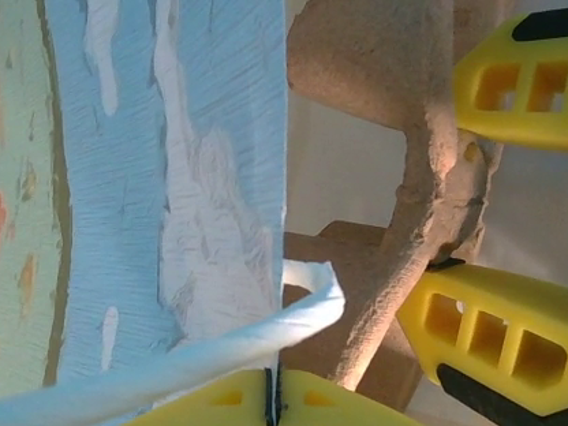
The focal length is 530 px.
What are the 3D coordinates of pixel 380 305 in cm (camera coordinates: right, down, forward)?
(1.8, 1.8, 10.2)

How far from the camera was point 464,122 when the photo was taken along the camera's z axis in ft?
0.406

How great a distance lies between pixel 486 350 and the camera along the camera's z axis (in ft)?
0.390

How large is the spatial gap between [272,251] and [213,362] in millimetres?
18

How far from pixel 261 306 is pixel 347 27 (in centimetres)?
6.1

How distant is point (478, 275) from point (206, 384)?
0.070m

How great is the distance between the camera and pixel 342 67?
0.366ft

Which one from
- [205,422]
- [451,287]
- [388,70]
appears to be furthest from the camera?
[451,287]

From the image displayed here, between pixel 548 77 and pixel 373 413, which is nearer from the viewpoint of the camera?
pixel 373 413

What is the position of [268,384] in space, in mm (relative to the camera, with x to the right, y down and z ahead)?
(-2, 26, 82)

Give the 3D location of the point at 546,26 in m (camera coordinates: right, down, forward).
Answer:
(0.054, -0.038, 0.109)

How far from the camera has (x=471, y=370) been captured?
0.388 feet

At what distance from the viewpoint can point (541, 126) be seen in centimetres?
11.0

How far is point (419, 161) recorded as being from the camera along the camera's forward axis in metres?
0.106

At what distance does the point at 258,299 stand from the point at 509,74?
0.078m

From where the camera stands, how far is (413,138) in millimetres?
105

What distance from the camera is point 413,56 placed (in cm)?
9.8

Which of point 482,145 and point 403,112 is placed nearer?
point 403,112

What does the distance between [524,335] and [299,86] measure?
0.074m

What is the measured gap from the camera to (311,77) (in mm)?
120

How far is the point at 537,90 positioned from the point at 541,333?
0.050 meters

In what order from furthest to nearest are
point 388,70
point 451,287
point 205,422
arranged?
point 451,287 → point 388,70 → point 205,422

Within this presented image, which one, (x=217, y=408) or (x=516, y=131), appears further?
(x=516, y=131)
